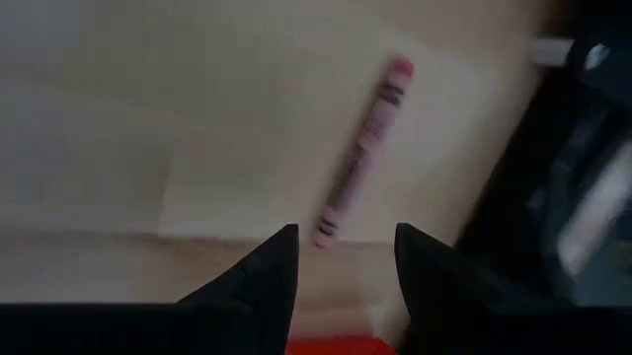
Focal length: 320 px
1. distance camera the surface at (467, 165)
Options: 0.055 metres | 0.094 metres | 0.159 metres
0.159 metres
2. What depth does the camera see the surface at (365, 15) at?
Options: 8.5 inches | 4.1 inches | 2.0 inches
4.1 inches
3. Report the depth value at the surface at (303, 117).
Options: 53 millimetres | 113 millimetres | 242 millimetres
113 millimetres
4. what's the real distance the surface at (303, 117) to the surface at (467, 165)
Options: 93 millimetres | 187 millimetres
93 millimetres
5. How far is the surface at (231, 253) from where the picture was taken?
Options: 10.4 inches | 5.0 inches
5.0 inches
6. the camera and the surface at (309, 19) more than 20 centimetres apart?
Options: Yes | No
No
